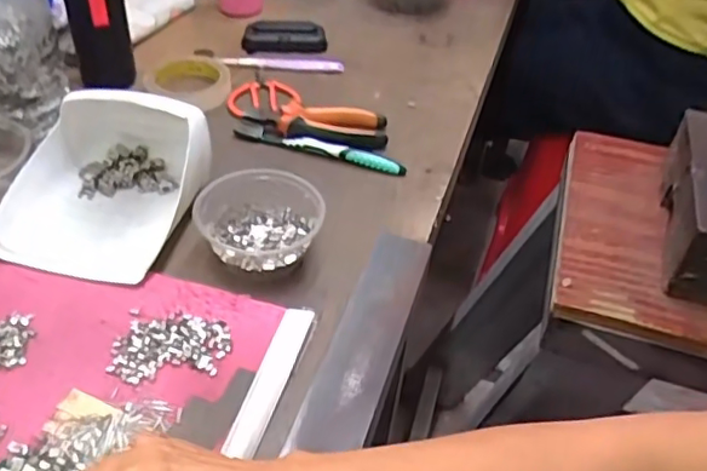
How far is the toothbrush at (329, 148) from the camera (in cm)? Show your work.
Opposite edges: (236, 128), (407, 170)
True span across the view ~ 18.3 cm
Apparent span = sqrt((407 - 236)**2 + (170 - 128)**2) = 176 px
Focal length ~ 680 px
Distance = focal length * true span / apparent span = 680 * 18.3 / 176 = 70.7 cm
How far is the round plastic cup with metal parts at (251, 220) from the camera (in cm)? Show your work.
Opposite edges: (192, 219), (324, 219)
True span across the view ~ 11.4 cm
Apparent span = 324 - 192 = 132 px
Distance = focal length * true span / apparent span = 680 * 11.4 / 132 = 58.7 cm
